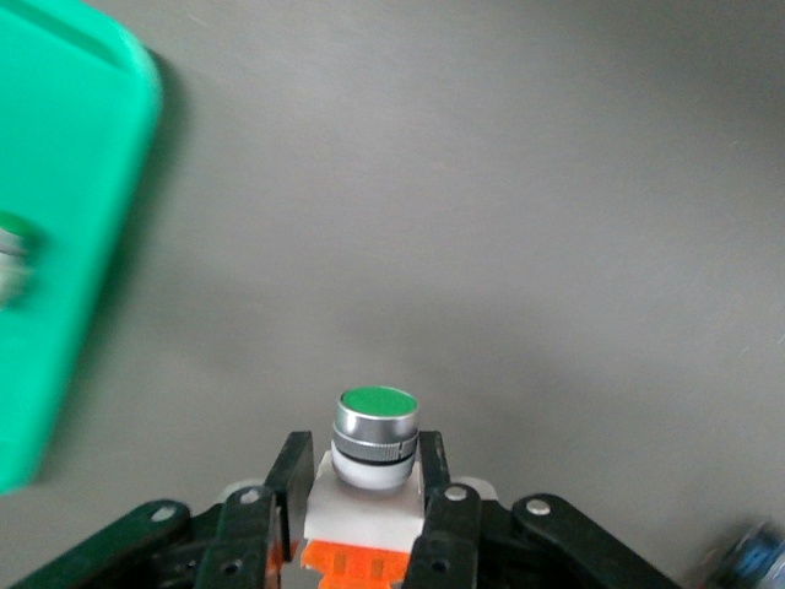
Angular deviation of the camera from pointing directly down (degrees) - 12°
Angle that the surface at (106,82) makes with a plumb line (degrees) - 88°
